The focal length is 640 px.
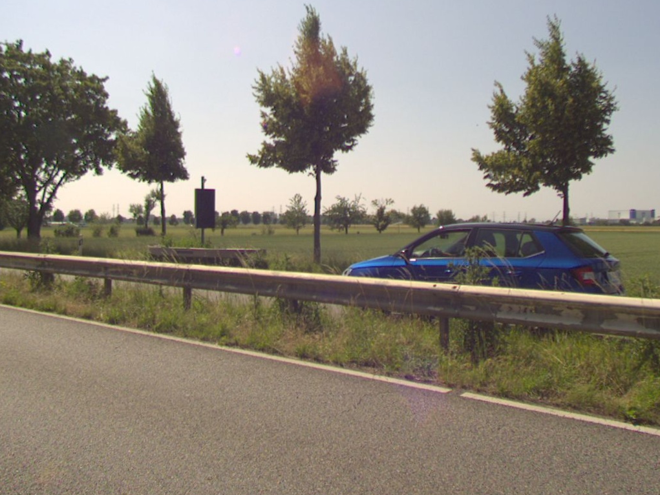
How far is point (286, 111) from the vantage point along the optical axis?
83.5 ft

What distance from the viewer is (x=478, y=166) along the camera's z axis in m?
21.0

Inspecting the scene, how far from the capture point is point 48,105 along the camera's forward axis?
1484 inches

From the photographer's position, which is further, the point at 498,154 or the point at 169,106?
the point at 169,106

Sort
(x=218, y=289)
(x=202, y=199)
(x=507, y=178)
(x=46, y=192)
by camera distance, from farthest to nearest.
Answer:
1. (x=46, y=192)
2. (x=202, y=199)
3. (x=507, y=178)
4. (x=218, y=289)

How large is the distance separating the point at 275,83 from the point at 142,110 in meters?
10.1

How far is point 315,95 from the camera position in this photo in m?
24.7

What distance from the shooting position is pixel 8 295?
34.4 feet

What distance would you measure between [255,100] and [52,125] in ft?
50.0

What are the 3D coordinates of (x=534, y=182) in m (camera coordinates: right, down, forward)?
(6.27, -1.98, 20.24)

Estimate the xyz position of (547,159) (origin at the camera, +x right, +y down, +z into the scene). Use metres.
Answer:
(7.06, -2.83, 21.42)

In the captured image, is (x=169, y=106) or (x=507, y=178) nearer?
(x=507, y=178)

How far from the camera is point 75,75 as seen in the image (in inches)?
1546

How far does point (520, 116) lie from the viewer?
65.3 feet

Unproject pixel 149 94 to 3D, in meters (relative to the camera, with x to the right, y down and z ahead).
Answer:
(-9.47, -7.83, 32.85)

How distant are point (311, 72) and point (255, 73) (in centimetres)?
270

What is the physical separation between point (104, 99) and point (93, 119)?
3296 millimetres

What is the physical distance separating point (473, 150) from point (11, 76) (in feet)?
88.9

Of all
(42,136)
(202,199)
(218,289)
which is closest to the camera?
(218,289)

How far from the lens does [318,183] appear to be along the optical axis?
26931 mm

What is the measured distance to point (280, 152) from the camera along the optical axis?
2523cm

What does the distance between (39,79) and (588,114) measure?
2916cm

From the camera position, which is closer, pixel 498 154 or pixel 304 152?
pixel 498 154
